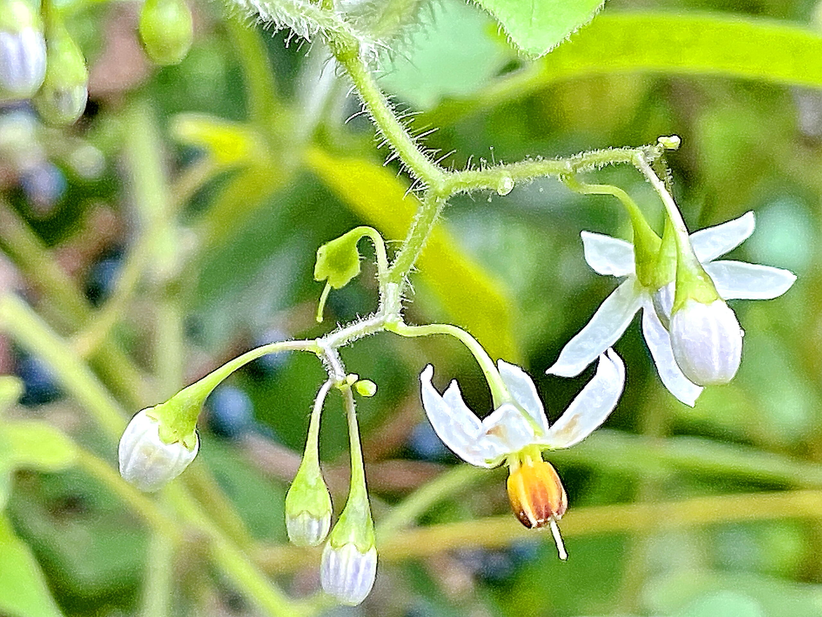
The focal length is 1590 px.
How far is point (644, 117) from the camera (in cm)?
16.0
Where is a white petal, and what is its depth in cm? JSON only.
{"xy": [667, 358], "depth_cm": 9.3}
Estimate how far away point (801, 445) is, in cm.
16.4
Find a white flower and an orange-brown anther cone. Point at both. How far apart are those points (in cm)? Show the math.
White flower: pixel (663, 298), depth ~ 8.8 cm
Orange-brown anther cone: pixel (536, 493), depth ~ 8.8 cm
Gap across the image ~ 1.3 cm
Depth gap = 8.8 - 8.8 = 0.0 cm
Distance = sqrt(gap across the image**2 + depth gap**2) = sqrt(1.3**2 + 0.0**2) = 1.3 cm
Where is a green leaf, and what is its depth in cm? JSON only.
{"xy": [436, 254], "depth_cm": 12.2}
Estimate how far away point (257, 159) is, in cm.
12.9
